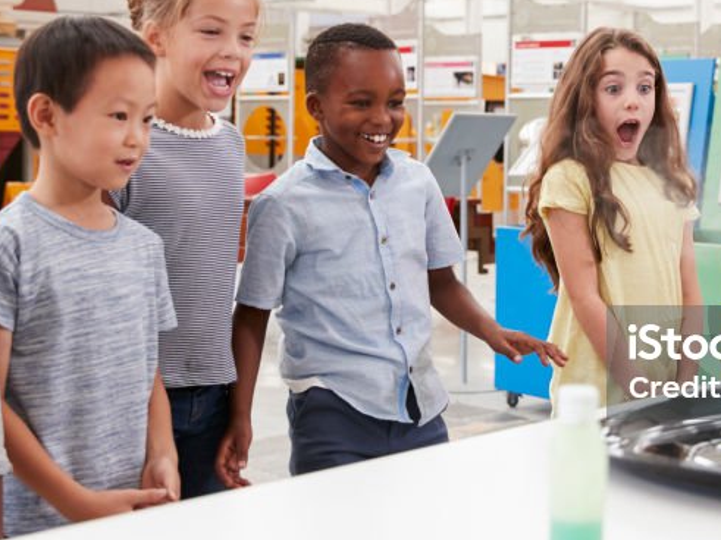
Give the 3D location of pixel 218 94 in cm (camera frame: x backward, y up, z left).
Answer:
(-194, 27, 21)

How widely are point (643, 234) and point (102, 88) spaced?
1107 mm

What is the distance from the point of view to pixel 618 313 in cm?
231

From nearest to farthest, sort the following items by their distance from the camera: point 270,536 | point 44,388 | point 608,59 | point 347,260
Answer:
point 270,536 < point 44,388 < point 347,260 < point 608,59

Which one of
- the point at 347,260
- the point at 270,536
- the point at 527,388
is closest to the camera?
the point at 270,536

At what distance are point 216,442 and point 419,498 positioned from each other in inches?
30.6

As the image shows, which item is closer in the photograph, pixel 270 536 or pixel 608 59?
pixel 270 536

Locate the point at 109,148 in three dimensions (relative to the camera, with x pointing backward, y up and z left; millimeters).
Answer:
(-1661, 155, 320)

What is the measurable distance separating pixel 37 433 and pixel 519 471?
643mm

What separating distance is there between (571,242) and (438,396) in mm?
459

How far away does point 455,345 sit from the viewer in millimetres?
6824

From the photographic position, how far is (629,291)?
7.64ft

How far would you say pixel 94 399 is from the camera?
1667mm

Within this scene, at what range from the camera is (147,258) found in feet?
5.73

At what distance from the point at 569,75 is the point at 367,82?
0.62 meters

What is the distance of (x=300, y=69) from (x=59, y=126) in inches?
406

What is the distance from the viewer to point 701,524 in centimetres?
116

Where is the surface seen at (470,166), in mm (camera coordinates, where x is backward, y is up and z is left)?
(-6384, 520, -554)

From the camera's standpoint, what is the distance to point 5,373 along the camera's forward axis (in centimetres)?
161

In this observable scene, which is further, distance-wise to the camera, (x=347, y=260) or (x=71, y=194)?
(x=347, y=260)

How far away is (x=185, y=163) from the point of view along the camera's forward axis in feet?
6.33

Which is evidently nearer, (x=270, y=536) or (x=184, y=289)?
(x=270, y=536)

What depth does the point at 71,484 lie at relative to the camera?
160 cm
